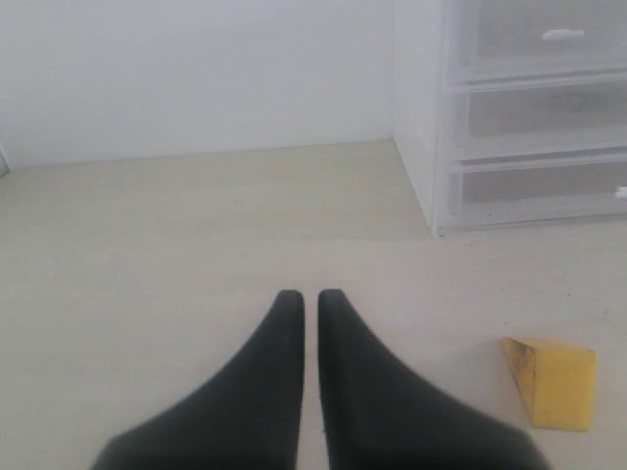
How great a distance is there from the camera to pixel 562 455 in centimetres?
27.2

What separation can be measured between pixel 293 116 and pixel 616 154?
1.208 feet

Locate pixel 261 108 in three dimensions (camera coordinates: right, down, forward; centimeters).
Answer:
(-6.6, -13.8, 63.1)

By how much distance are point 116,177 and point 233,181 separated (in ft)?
0.523

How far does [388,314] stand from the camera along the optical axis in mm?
375

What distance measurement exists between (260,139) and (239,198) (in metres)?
0.131

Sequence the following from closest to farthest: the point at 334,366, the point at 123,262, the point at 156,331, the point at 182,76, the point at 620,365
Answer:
the point at 334,366 → the point at 620,365 → the point at 156,331 → the point at 123,262 → the point at 182,76

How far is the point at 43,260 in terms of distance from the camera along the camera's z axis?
1.560ft

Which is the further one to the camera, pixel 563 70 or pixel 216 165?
pixel 216 165

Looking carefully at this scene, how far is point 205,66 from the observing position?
603 millimetres

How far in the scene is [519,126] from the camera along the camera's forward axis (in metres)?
0.416

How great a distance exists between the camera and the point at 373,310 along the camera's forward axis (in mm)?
381

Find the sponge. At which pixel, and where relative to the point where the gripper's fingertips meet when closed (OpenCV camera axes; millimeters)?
(554,381), offset (140, 66, 164)

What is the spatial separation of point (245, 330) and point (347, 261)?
4.53 inches

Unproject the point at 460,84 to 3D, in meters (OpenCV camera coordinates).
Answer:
(0.121, -0.105, 0.394)

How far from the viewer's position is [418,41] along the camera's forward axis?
0.458m

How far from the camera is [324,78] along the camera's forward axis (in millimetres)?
613

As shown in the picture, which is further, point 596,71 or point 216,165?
point 216,165
